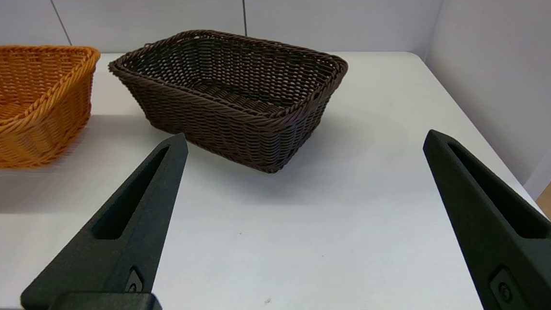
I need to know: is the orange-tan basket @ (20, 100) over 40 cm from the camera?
yes

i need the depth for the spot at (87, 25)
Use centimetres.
approximately 71.3 cm

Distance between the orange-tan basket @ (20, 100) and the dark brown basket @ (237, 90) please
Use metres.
approximately 0.356 m

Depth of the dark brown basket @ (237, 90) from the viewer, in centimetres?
approximately 55.6 cm

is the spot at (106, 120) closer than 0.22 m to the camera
no

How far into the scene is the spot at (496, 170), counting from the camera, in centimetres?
approximately 39.2 cm

